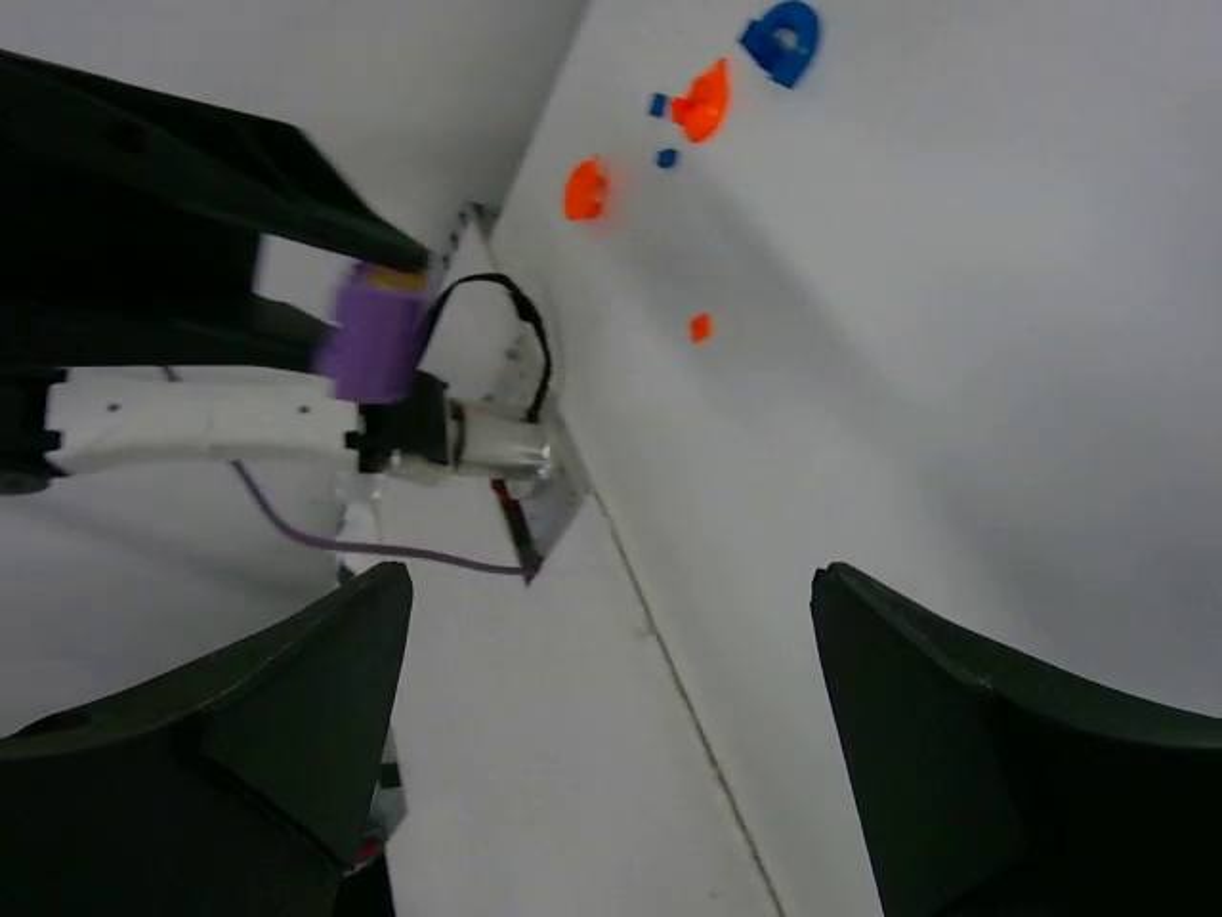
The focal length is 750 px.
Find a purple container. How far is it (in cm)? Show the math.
Position in the image: (367, 331)
Endpoints: (357, 401), (390, 269)
Apparent size = sqrt((390 - 357)**2 + (401 - 269)**2) = 136 px
True size ~ 3.8 cm
Distance from the camera = focal length * true size / apparent size = 750 * 3.8 / 136 = 21.0 cm
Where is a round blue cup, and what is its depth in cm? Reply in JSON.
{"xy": [781, 35], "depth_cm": 44.9}
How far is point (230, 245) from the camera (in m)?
0.26
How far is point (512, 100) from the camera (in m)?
0.79
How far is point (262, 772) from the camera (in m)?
0.09
